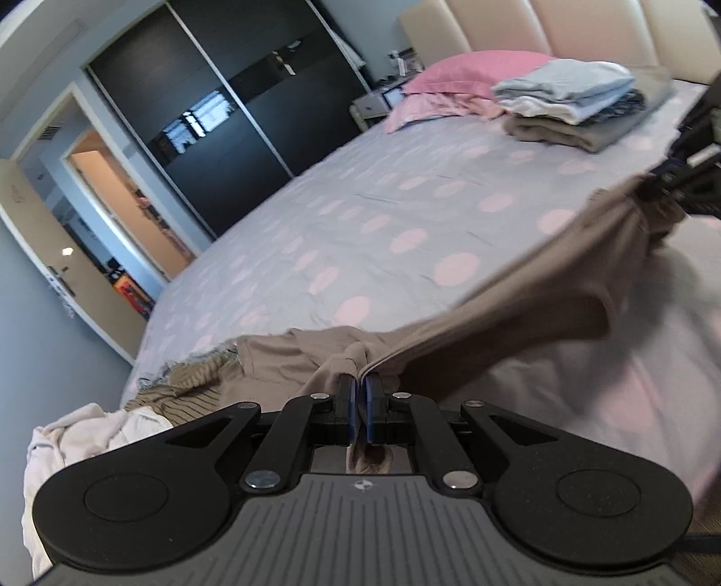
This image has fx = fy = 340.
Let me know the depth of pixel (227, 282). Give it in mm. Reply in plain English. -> About 981 mm from the camera.
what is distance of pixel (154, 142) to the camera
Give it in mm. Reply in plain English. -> Around 1937 mm.
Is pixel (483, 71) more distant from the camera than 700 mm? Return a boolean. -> True
